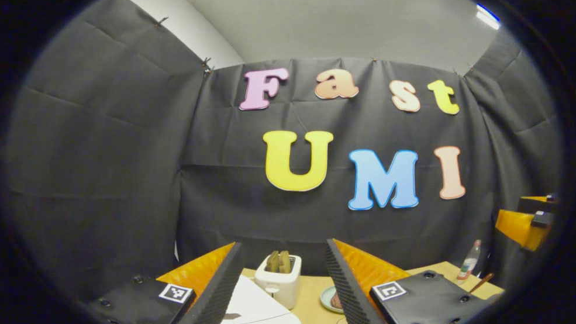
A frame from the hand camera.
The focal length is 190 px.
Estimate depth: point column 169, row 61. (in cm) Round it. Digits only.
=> 86
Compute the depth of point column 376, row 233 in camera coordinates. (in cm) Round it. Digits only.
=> 71
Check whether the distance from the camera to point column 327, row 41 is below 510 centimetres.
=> Yes
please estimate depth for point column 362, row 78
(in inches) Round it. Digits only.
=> 36
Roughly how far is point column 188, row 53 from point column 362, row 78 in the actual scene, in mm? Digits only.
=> 1226
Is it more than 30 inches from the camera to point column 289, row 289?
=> No
